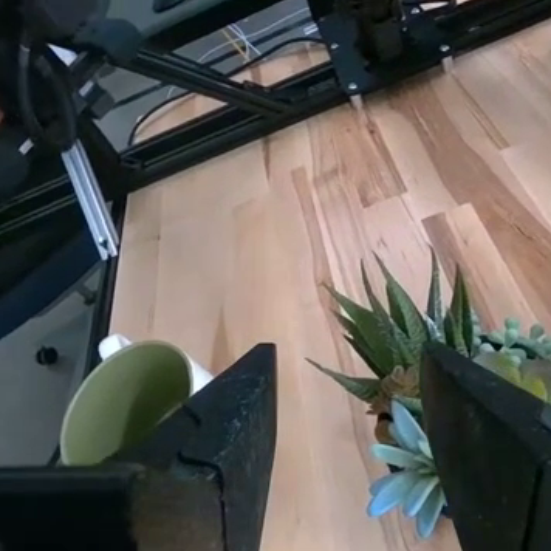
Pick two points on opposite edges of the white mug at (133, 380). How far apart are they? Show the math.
True size ≈ 9.0 cm
Edge pixels: (60, 445), (174, 345)
Size in the image = √((174 - 60)² + (445 - 345)²) = 152 px
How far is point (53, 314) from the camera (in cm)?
188.1
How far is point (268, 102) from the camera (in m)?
0.582
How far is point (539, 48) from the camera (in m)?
0.524
